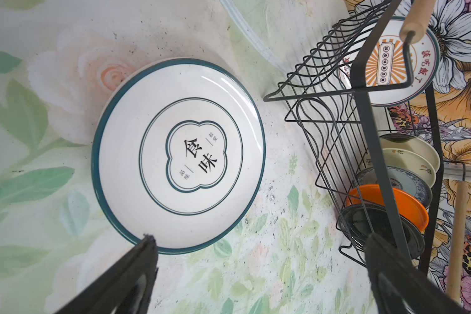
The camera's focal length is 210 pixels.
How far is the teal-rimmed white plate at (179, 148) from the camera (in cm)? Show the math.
True span ≈ 17.6 cm
Edges: (97, 126), (259, 184)
Span in pixels = √((259 − 97)² + (184 − 126)²) = 172 px
Depth = focal length × true span ÷ span in pixels = 210 × 17.6 ÷ 172 = 21.5 cm
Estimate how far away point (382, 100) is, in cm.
47.5
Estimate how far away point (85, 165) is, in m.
0.19
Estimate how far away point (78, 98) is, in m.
0.18
